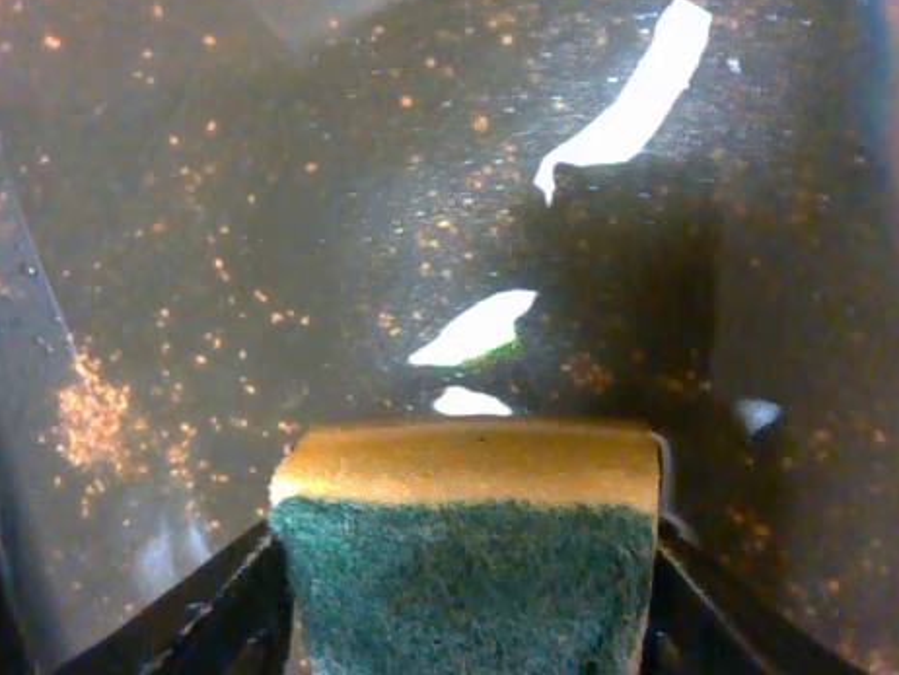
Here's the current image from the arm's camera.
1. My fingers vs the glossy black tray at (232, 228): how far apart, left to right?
Left 38 mm
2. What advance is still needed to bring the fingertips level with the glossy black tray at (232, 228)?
32 mm
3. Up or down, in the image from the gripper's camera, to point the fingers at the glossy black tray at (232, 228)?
Up
